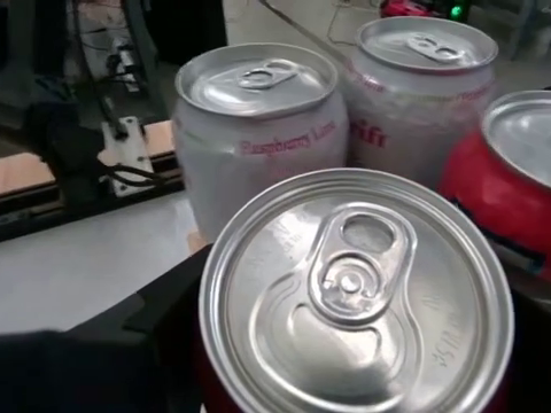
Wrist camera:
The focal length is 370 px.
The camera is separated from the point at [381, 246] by 7.5 cm.
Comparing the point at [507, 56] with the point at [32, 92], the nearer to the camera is the point at [32, 92].
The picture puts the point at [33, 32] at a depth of 38.2 cm.
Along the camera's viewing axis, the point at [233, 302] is 7.3 cm out.
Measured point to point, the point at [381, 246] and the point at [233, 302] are 3.2 cm apart.
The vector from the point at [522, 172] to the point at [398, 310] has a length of 6.0 cm.
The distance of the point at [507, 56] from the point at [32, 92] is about 310.0 cm.
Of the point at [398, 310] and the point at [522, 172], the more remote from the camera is the point at [522, 172].
